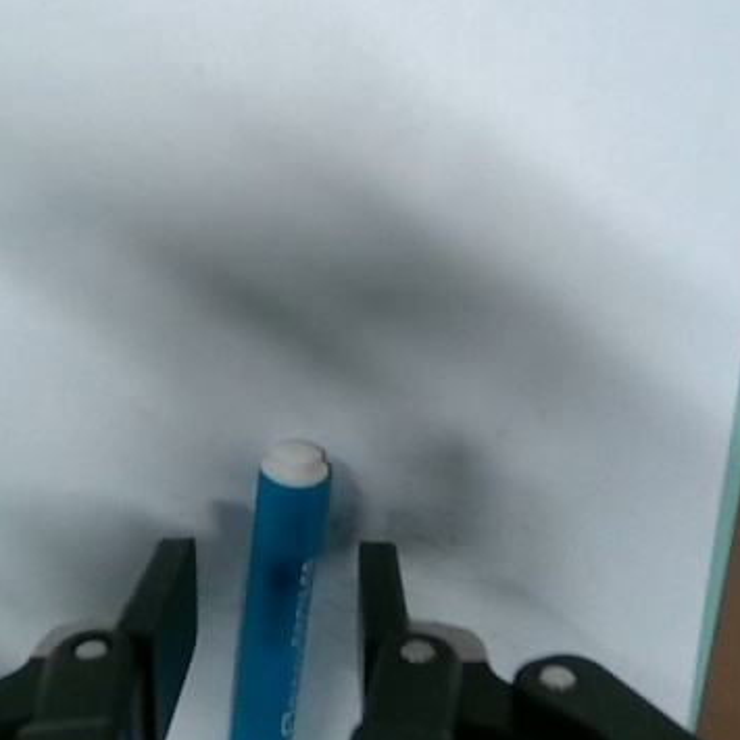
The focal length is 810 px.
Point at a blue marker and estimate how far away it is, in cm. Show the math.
Location: (284, 599)
Edge pixels: (243, 616), (305, 623)
Size in pixels = sqrt((305 - 243)^2 + (623 - 616)^2) = 62 px
Physical size: about 1.4 cm
Distance from the camera = focal length * physical size / size in pixels = 810 * 1.4 / 62 = 18.3 cm
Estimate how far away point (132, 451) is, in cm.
19.3
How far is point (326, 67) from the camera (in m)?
0.17
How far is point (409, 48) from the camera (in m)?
0.17
